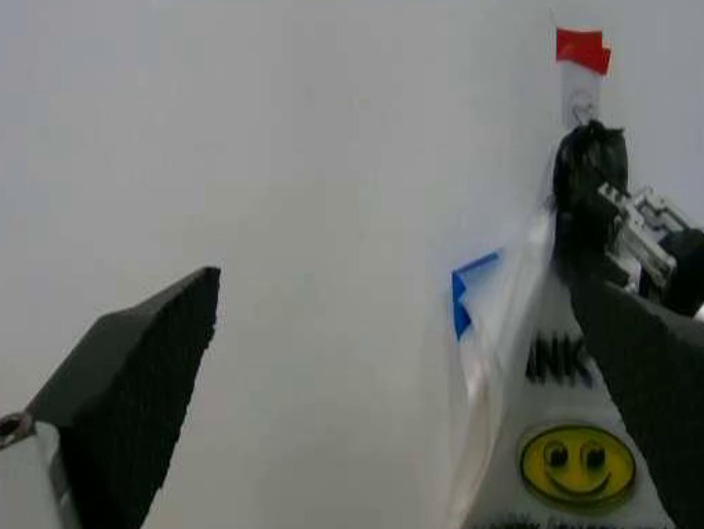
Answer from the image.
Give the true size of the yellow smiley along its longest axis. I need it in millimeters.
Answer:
110
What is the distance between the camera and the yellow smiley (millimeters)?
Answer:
462
